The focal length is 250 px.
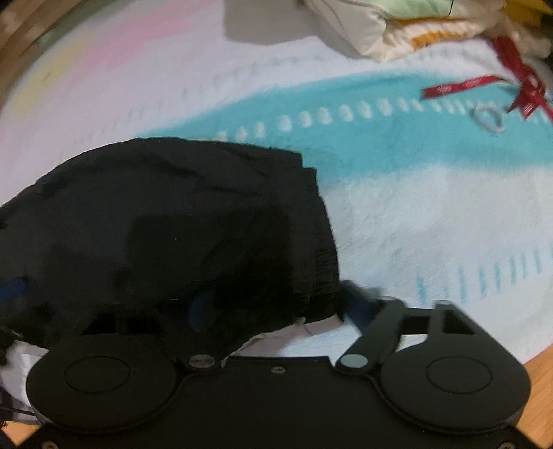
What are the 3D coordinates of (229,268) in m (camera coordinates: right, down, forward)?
(-0.026, 0.022, 0.131)

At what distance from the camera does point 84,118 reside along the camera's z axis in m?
0.251

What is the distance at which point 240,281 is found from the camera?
5.16 inches

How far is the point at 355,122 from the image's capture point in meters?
0.196

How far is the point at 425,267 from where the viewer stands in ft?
0.526

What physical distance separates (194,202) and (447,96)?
0.248 m

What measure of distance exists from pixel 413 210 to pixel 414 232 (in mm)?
17

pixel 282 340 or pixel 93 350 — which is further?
pixel 282 340

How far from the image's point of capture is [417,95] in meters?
0.197

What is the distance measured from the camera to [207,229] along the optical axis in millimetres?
135

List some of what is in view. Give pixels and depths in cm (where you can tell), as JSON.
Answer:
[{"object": "pants", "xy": [179, 220], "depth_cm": 13.7}, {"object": "red ribbon", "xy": [484, 83]}, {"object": "small white ring", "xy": [488, 117]}]

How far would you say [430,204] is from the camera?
0.171 metres

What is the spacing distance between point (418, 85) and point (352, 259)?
185mm

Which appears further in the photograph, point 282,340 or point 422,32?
point 422,32

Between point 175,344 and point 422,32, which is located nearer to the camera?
point 175,344

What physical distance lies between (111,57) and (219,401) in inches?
19.27

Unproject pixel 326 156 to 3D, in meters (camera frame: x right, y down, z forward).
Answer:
(0.036, -0.053, 0.191)

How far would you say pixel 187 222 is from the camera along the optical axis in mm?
136
